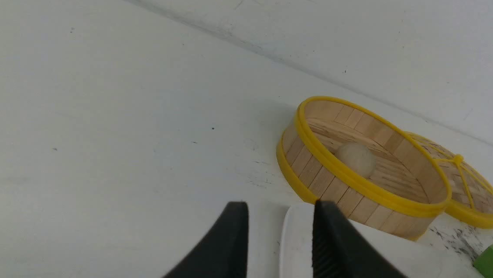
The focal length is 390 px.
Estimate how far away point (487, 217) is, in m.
0.606
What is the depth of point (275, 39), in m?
0.811
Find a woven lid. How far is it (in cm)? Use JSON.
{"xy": [476, 207], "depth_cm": 61.3}
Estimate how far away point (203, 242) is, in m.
0.090
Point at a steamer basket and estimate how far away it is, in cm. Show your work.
Pixel: (395, 202)
Edge pixels: (283, 132), (448, 203)
Size in pixels = sqrt((448 - 283)^2 + (203 - 132)^2) = 180 px
Physical size ≈ 21.5 cm
Depth = focal length * physical size / size in pixels = 390 * 21.5 / 180 = 46.6 cm
